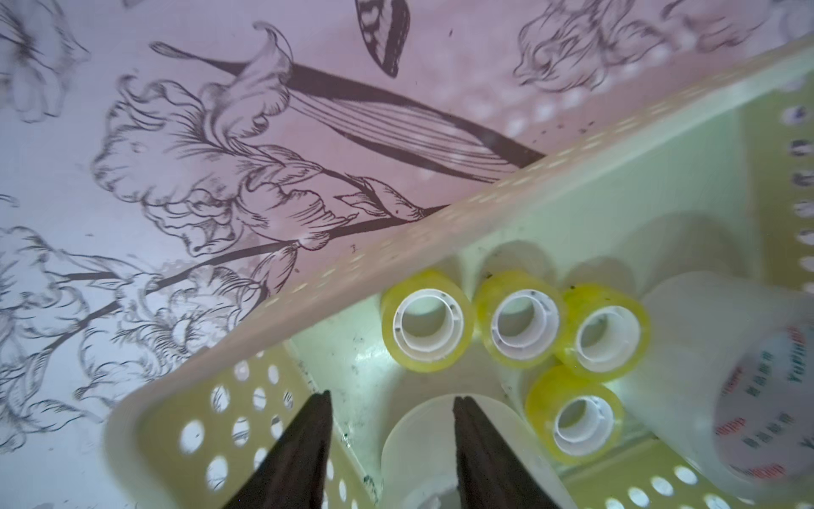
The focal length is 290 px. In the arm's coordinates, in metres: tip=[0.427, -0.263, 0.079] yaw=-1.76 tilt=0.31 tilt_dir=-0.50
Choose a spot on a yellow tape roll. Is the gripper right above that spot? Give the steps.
Yellow tape roll: pixel (427, 352)
Spot straight below the gripper: (384, 340)
Error right in the picture: about 0.023 m
Error up in the picture: about -0.009 m
Picture right, in the arm's axes = (cos(yaw), sin(yaw)) = (cos(-1.76), sin(-1.76)) = (-0.188, -0.982)
Picture up, in the arm's axes = (-sin(yaw), cos(yaw)) = (0.982, -0.188)
Move = error right * picture right + error up * picture up = 0.023 * (-0.188, -0.982) + (-0.009) * (0.982, -0.188) = (-0.013, -0.021) m
New position = tip + move = (0.427, -0.263) + (-0.013, -0.021) = (0.414, -0.284) m
Length of the move = sqrt((-0.013)^2 + (-0.021)^2) = 0.025 m
Lined up (within 0.02 m)? 0.025 >= 0.02, so no
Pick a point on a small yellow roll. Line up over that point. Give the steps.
Small yellow roll: pixel (521, 350)
Spot straight below the gripper: (384, 340)
Error right in the picture: about 0.074 m
Error up in the picture: about -0.010 m
Picture right, in the arm's axes = (cos(yaw), sin(yaw)) = (cos(-1.76), sin(-1.76)) = (-0.188, -0.982)
Picture up, in the arm's axes = (-sin(yaw), cos(yaw)) = (0.982, -0.188)
Move = error right * picture right + error up * picture up = 0.074 * (-0.188, -0.982) + (-0.010) * (0.982, -0.188) = (-0.024, -0.071) m
New position = tip + move = (0.427, -0.263) + (-0.024, -0.071) = (0.403, -0.334) m
Length of the move = sqrt((-0.024)^2 + (-0.071)^2) = 0.075 m
Lined up already (within 0.02 m)? 0.075 >= 0.02, so no
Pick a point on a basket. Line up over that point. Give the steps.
Basket: pixel (685, 186)
Spot straight below the gripper: (384, 340)
Error right in the picture: about 0.166 m
Error up in the picture: about 0.071 m
Picture right, in the arm's axes = (cos(yaw), sin(yaw)) = (cos(-1.76), sin(-1.76)) = (-0.188, -0.982)
Picture up, in the arm's axes = (-sin(yaw), cos(yaw)) = (0.982, -0.188)
Move = error right * picture right + error up * picture up = 0.166 * (-0.188, -0.982) + 0.071 * (0.982, -0.188) = (0.039, -0.176) m
New position = tip + move = (0.427, -0.263) + (0.039, -0.176) = (0.466, -0.439) m
Length of the move = sqrt(0.039^2 + (-0.176)^2) = 0.180 m
Lined up already (within 0.02 m)? 0.180 >= 0.02, so no
